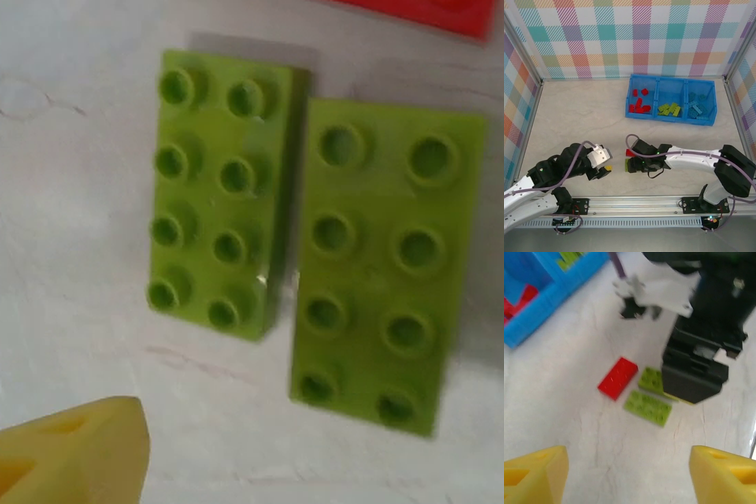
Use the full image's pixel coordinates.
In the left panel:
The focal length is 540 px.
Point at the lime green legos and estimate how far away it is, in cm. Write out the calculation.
Pixel: (388, 266)
Endpoints: (298, 258), (462, 277)
Size in pixels = √((462 − 298)² + (277 − 258)²) = 165 px
Real size ≈ 3.1 cm
Depth = focal length × real size / size in pixels = 540 × 3.1 / 165 = 10.1 cm
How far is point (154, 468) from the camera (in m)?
0.159
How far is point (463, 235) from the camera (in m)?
0.093
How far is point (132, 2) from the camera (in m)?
0.127
